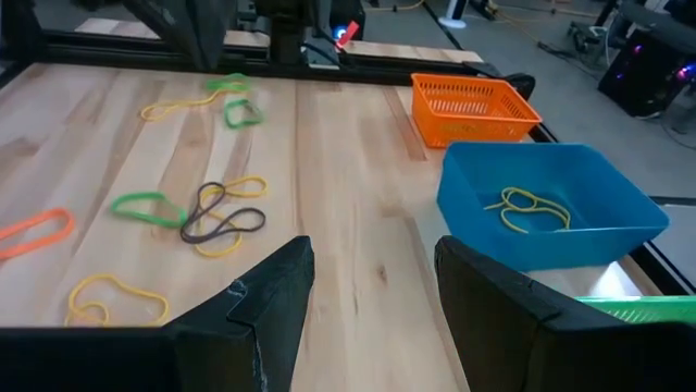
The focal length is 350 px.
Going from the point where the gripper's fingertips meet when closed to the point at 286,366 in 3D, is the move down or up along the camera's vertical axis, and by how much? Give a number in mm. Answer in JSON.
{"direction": "down", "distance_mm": 20}

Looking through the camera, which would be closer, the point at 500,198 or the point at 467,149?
the point at 467,149

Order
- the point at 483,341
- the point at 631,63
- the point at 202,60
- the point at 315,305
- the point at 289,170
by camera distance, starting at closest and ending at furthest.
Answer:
the point at 483,341 → the point at 202,60 → the point at 315,305 → the point at 289,170 → the point at 631,63

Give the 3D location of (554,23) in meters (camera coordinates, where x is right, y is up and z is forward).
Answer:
(2.337, 1.894, 3.939)

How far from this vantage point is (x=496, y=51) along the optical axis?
131.45 inches

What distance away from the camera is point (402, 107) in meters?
0.55

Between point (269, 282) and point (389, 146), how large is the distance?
1.327ft

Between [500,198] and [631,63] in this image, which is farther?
[631,63]

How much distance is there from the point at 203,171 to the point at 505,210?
334 mm

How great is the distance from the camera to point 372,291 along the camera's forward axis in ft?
0.99

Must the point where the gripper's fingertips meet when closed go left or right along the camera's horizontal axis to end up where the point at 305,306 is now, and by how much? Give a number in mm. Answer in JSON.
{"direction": "left", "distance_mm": 22}

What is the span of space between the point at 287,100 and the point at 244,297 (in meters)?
0.48

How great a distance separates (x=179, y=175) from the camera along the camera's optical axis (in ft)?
1.23

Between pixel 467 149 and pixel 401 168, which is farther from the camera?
pixel 401 168

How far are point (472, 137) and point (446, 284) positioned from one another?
399mm

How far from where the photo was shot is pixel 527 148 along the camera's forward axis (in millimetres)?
387

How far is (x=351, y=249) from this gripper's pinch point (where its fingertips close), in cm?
22.5

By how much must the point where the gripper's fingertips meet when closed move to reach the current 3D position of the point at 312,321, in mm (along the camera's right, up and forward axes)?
(-37, -82, 166)

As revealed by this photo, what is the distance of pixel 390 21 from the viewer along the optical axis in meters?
3.53

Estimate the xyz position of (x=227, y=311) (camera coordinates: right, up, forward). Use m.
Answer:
(-0.021, -0.021, 0.062)

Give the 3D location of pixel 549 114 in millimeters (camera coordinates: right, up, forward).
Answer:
(1441, 547, 2489)

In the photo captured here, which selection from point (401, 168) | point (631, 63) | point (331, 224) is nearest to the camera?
point (331, 224)

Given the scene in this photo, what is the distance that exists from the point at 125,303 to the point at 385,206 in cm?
24.8

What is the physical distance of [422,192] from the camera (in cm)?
40.5

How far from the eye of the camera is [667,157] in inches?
88.94

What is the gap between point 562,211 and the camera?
0.40m

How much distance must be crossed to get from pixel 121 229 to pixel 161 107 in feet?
0.69
